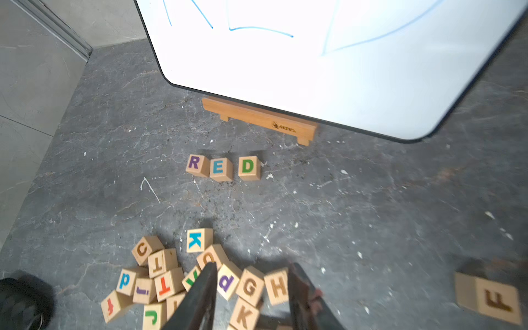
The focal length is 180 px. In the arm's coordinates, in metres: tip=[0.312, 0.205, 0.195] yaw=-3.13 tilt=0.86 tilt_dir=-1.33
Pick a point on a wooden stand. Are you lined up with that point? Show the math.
Wooden stand: pixel (299, 127)
Where the gripper would land if lowered straight down: (289, 253)
Offset right in the picture ≈ 0.028 m
Offset up in the picture ≈ 0.151 m
Picture right, in the arm's axes = (cos(yaw), sin(yaw)) = (cos(-3.13), sin(-3.13)) = (-1.000, -0.012)
Picture up, in the arm's axes = (-sin(yaw), cos(yaw)) = (0.012, -1.000)
Move = offset right * picture right + offset up * picture up = 0.028 * (-1.000, -0.012) + 0.151 * (0.012, -1.000) = (-0.026, -0.151) m
Goal = tip + move = (0.312, 0.205) + (-0.026, -0.151) = (0.286, 0.054) m
Distance to move = sqrt((-0.026)^2 + (-0.151)^2) = 0.153 m
Lined up (within 0.02 m)? 0.153 >= 0.02, so no
